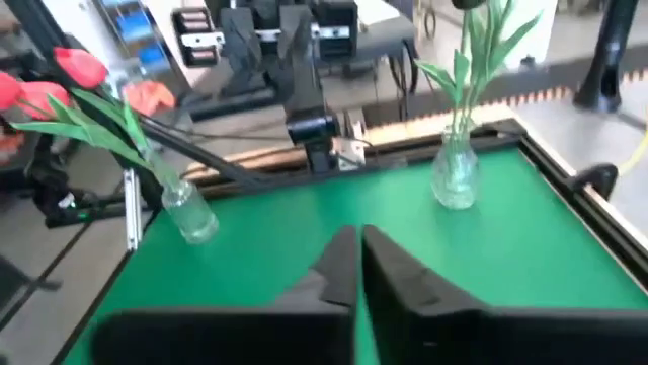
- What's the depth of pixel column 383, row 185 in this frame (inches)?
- ~23.5in
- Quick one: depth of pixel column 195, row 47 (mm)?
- ~335mm
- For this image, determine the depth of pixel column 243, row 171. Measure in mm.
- ~644mm
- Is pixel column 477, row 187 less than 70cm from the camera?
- yes
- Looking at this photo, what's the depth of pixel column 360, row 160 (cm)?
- ~64.2cm
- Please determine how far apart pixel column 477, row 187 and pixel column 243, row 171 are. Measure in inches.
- ~16.6in
